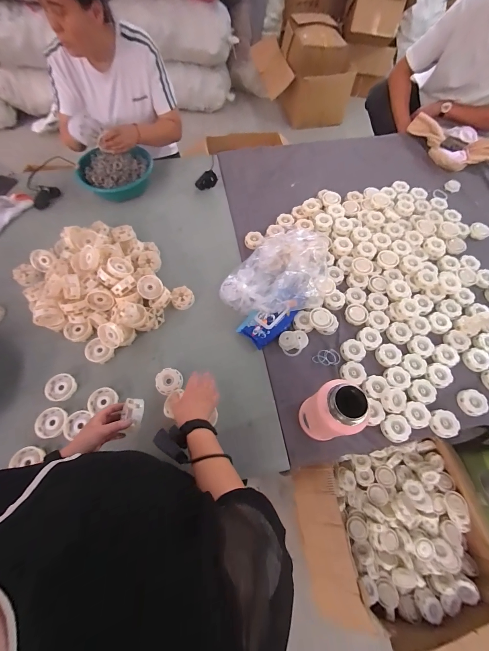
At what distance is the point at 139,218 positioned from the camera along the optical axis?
39.01 inches

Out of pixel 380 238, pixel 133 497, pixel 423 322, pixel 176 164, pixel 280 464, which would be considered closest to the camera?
pixel 133 497

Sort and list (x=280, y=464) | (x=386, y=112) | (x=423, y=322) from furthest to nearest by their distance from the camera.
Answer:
(x=386, y=112) → (x=423, y=322) → (x=280, y=464)

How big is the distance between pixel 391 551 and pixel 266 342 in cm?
79.9

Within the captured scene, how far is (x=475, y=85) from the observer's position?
45.28 inches

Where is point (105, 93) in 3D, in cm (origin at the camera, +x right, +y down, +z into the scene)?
(-50.4, -84.6, 97.3)

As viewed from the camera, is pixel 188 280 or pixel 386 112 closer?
pixel 188 280

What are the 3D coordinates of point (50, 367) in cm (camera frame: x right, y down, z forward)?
(-53.5, 11.6, 74.1)

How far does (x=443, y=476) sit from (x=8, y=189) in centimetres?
191.4

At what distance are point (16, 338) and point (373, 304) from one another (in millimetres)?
1043

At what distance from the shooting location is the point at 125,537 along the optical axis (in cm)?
30.8

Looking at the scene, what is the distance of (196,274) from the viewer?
94.5 centimetres

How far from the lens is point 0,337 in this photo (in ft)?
2.502

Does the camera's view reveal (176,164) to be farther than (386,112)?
No

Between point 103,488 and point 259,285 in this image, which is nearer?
point 103,488

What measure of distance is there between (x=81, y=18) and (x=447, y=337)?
1.383 metres

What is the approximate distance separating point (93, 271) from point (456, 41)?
65.71 inches

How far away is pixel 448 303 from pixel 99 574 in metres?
0.975

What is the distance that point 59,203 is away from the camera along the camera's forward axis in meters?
1.001

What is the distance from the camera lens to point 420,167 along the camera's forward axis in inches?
44.07

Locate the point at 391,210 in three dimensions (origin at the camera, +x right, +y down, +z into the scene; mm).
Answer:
(524, -411, 957)

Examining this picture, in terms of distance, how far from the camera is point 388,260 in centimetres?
85.6

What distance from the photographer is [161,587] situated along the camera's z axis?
26.1 cm
